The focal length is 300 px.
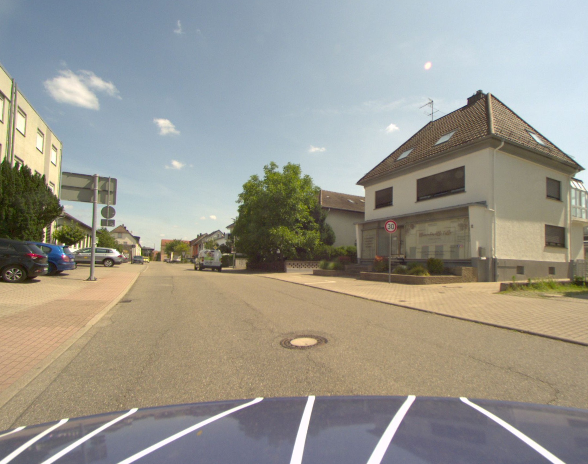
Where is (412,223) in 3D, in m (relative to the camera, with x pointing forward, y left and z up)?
(18.43, -7.64, 0.56)

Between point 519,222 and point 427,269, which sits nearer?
point 427,269

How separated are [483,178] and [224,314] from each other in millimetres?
14646

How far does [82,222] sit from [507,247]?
41.5 m

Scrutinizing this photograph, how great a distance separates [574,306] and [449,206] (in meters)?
10.2

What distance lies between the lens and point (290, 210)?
25.2 m

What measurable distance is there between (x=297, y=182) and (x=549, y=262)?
17994mm

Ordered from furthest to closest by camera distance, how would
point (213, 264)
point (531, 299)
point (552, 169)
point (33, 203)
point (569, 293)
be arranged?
point (213, 264)
point (552, 169)
point (33, 203)
point (569, 293)
point (531, 299)

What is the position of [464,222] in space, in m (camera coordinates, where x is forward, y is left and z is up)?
(15.11, -9.12, 0.50)

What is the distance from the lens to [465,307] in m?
7.62

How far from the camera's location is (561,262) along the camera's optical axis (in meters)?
17.3

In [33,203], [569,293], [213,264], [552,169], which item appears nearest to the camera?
[569,293]

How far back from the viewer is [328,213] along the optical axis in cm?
3005

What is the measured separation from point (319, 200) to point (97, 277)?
1824 cm

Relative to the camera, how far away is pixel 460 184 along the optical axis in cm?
1626

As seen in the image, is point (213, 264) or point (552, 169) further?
point (213, 264)

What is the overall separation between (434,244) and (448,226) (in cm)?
131

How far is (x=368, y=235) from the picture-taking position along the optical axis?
22.2m

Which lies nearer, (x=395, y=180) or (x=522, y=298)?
(x=522, y=298)

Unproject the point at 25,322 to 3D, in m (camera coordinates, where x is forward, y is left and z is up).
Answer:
(6.51, 5.58, -1.91)

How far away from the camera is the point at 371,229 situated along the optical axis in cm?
2169

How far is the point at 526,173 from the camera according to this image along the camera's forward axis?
16182mm

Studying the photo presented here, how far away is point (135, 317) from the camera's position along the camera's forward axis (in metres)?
7.77
